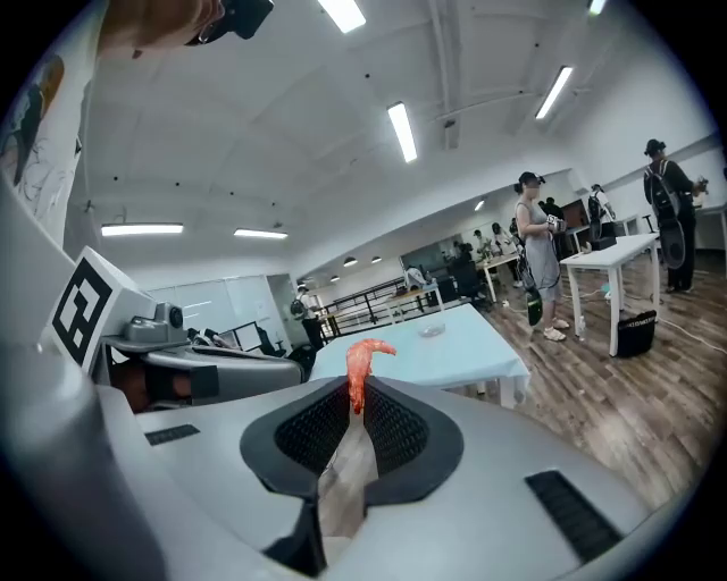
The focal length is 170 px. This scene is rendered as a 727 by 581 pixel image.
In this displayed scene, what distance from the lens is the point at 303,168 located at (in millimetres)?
2757

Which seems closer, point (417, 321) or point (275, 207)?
point (417, 321)

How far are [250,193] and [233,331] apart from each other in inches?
103.02

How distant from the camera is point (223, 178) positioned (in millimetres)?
2132

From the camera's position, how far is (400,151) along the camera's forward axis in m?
2.978

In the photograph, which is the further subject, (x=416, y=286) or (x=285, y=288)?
(x=285, y=288)

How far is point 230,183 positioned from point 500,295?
550.8 centimetres

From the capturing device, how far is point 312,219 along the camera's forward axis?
441.6cm

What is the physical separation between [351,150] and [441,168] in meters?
1.937

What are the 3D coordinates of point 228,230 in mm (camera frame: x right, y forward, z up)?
(-3111, 3346, 1479)

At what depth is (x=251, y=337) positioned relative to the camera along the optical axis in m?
2.521

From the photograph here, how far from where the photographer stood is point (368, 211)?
3839 millimetres

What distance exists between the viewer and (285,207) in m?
3.601

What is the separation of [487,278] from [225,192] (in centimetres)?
510.5

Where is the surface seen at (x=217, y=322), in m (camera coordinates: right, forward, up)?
(-2.852, 2.823, -0.580)

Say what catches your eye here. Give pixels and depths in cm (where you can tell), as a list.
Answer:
- orange shrimp (360, 365)
- plate (431, 330): 90.1 cm

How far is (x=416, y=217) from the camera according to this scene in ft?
11.309

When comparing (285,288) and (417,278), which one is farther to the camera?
(285,288)
